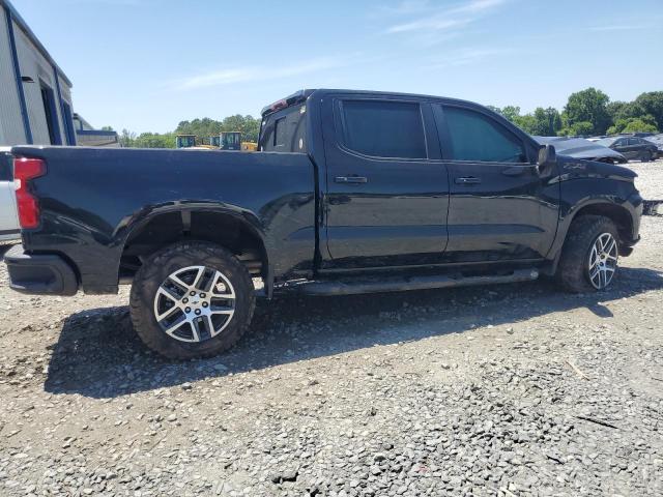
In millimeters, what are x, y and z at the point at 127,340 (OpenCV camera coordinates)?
(-1709, 770, 3898)

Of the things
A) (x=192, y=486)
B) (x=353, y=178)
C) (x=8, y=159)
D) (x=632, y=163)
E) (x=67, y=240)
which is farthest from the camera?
(x=632, y=163)

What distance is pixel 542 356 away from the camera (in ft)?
11.6

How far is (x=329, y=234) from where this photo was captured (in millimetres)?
3873

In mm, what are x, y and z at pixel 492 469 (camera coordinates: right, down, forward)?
(794, 1090, 2289)

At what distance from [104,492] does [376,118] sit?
11.1 ft

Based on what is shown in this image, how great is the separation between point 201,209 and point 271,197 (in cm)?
54

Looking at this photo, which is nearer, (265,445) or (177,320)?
(265,445)

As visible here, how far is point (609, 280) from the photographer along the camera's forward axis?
516cm

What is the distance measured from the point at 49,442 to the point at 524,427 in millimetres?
2665

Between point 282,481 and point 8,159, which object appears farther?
point 8,159

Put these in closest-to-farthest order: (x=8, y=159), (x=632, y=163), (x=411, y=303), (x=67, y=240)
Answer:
(x=67, y=240) → (x=411, y=303) → (x=8, y=159) → (x=632, y=163)

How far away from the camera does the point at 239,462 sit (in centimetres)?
238

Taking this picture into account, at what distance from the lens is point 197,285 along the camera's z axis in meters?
3.49

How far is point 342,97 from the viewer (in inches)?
161

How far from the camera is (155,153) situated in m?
3.37

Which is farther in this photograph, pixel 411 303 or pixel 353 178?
pixel 411 303

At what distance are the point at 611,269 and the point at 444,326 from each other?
234 centimetres

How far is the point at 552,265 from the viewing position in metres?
4.89

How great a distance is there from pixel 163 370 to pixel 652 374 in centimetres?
350

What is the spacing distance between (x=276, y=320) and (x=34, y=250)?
2.03m

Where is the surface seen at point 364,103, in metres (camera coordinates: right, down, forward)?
(0.29, -1.30, 4.16)

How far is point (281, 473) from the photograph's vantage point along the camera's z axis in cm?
229
